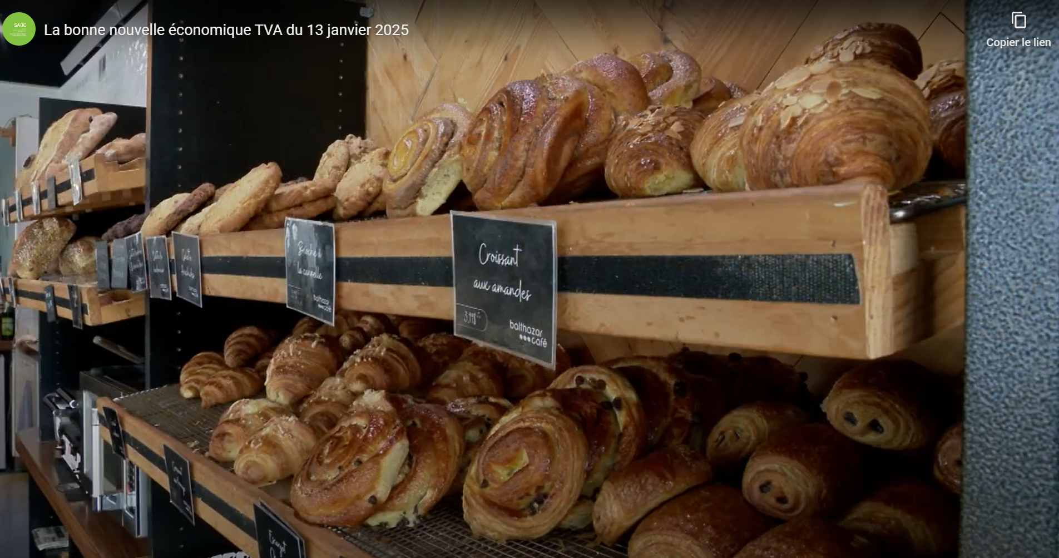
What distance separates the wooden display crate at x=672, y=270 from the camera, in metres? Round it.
Looks like 1.01 m.
